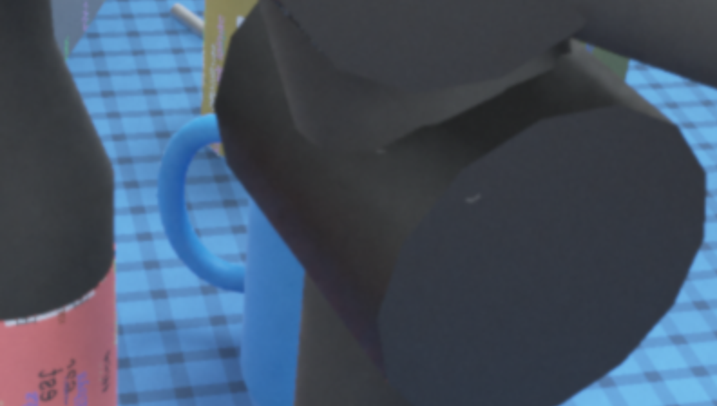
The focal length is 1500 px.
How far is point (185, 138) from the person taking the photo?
20.27 inches

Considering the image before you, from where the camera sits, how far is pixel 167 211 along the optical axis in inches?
20.99

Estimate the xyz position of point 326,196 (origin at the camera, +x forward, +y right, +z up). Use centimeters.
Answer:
(29.8, -0.6, 0.1)

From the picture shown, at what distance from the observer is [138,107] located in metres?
0.689

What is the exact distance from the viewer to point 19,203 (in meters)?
0.358

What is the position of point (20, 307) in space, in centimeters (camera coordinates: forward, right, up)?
(37.1, -8.3, -2.6)

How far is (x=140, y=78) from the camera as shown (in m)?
0.711

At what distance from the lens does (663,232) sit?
12.04 inches

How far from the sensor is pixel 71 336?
385 millimetres

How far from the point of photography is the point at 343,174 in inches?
11.51

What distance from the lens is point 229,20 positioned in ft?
2.017
